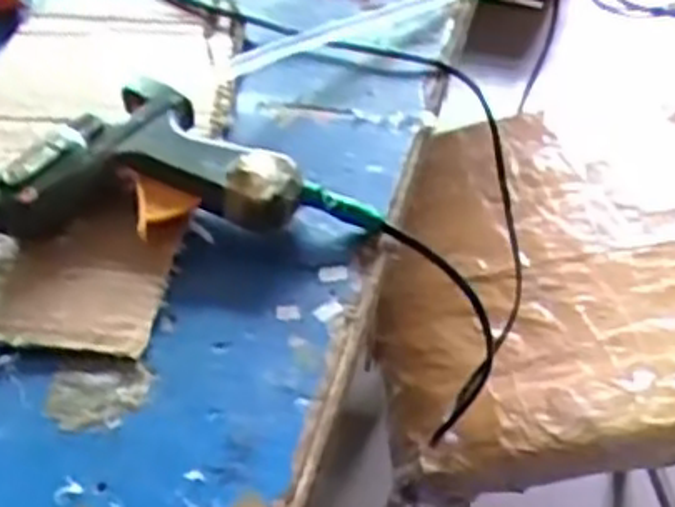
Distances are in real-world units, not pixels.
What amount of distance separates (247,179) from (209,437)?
0.405ft

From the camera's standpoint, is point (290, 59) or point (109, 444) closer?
point (109, 444)

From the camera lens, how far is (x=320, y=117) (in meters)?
0.503

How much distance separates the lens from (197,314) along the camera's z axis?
16.08 inches

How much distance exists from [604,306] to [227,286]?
13.53 inches

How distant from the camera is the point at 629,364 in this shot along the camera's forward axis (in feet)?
2.079

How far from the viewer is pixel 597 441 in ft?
1.974

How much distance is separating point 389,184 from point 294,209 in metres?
0.057

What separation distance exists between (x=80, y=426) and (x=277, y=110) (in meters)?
0.212

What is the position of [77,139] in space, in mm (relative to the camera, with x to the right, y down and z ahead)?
(-119, -52, 439)

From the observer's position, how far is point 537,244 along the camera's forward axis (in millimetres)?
720

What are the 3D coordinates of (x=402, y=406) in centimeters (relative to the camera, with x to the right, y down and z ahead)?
(4.5, 10.6, 66.4)

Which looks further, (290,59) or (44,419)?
(290,59)

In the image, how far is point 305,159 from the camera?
1.566 ft

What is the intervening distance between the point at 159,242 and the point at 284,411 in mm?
109

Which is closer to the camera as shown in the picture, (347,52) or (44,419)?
(44,419)

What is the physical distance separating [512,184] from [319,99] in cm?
29.3

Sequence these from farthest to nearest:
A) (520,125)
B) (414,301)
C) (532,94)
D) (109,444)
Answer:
(532,94) → (520,125) → (414,301) → (109,444)

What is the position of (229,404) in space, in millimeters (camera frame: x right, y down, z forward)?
(-42, 59, 373)

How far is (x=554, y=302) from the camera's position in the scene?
2.246 ft

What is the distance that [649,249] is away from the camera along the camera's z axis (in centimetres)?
70.0

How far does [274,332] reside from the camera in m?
0.399

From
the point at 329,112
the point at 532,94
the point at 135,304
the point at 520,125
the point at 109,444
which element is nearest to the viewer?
the point at 109,444
